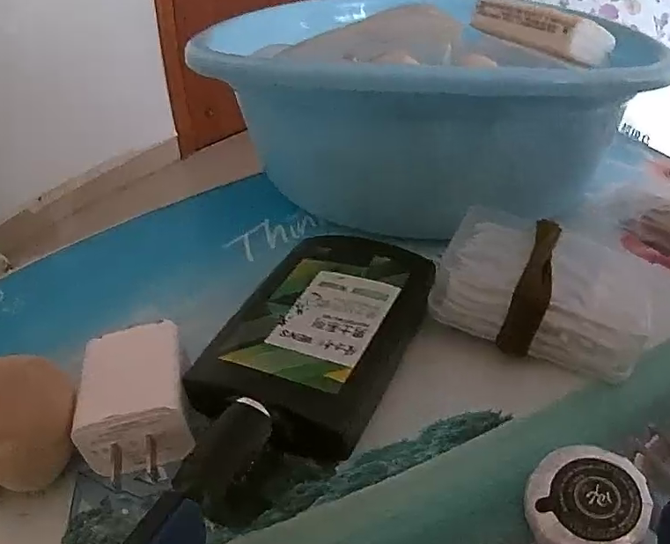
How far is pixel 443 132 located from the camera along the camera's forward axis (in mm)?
194

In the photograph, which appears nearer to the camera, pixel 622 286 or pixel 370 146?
pixel 622 286

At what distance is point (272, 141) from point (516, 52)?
4.79 inches

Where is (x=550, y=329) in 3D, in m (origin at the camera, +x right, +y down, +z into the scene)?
(0.072, 0.019, 0.171)

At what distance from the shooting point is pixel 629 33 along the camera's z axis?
0.270 m

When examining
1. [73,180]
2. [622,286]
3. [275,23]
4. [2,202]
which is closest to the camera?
[622,286]

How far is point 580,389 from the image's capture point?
17.3cm

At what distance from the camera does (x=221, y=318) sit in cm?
22.6

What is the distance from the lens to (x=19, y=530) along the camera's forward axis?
0.148m

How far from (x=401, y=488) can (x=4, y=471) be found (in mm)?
126

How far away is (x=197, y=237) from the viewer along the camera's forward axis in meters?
0.283

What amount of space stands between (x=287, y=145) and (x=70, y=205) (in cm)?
148.0

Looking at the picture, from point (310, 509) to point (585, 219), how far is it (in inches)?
8.21

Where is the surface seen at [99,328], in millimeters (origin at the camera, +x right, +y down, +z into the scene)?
(-108, 23, 231)

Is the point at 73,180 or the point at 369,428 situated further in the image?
the point at 73,180

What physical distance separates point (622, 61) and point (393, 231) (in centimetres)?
17.5

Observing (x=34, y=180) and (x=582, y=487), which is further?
(x=34, y=180)

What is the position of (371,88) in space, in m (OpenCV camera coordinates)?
(0.010, -0.060, 0.171)

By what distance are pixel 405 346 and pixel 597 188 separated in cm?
18.8

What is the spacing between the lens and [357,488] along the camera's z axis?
153 mm

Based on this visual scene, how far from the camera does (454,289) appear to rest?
183 mm

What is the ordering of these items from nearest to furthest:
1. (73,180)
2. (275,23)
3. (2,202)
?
(275,23), (2,202), (73,180)

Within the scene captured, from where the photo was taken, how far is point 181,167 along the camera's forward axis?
5.418 feet
